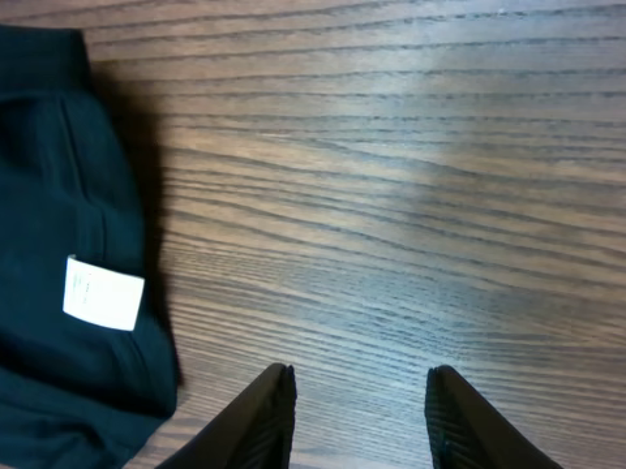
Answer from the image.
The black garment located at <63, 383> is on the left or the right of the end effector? The black garment located at <63, 383>? left.
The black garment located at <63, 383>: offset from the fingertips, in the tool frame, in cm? It's 18.0 cm left, 11.8 cm down and 12.0 cm forward in the gripper's frame.
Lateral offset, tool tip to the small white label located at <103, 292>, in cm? 13.1 cm left.
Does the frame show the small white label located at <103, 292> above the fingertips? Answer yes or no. Yes.
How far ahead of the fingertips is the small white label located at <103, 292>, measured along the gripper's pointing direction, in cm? 11.0 cm along the approach axis.
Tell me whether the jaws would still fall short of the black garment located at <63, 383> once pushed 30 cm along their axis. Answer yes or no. No
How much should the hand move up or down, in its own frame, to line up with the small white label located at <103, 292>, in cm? Go 4.6 cm down.
